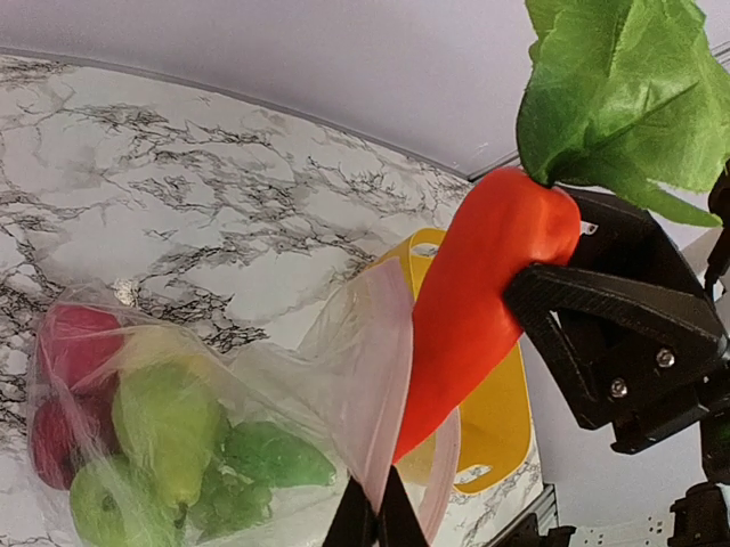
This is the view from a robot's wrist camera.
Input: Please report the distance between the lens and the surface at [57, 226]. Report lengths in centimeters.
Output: 27.2
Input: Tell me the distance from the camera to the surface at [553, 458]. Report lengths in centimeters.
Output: 71.4
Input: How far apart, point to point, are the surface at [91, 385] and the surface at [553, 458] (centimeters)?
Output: 83.5
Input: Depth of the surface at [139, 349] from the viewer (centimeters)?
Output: 30.9
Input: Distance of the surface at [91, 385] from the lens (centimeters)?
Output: 28.4
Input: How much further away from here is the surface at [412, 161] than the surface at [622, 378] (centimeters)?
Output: 58.0
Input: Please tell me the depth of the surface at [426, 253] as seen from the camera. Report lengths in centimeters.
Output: 51.8
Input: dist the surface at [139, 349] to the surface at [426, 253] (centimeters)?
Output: 37.0
